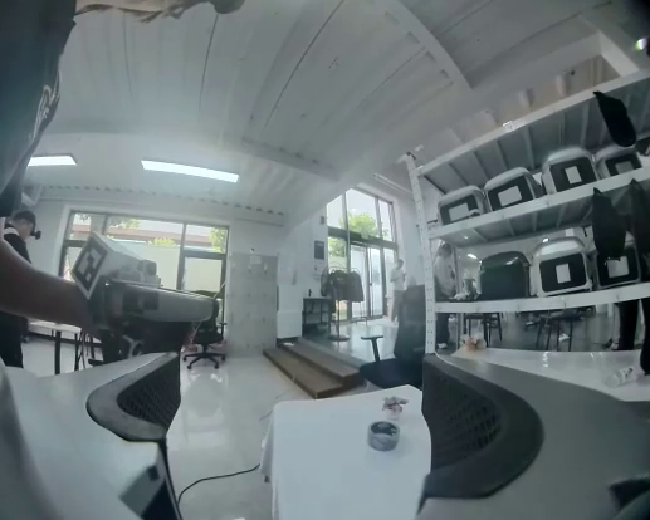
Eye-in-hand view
<question>How long would a straight line from the tape seen at <384, 435> to the point at <258, 436> be in meters?</question>
<answer>Approx. 1.23 m</answer>
<question>i need the depth for the point at <258, 436>
In meters, please.</question>
<answer>Approx. 1.07 m</answer>
<question>Range to the point at <280, 172> in meters?</question>
<answer>Approx. 2.73 m</answer>
<question>distance camera the tape seen at <384, 435>
In meters, please.</question>
<answer>Approx. 0.45 m</answer>
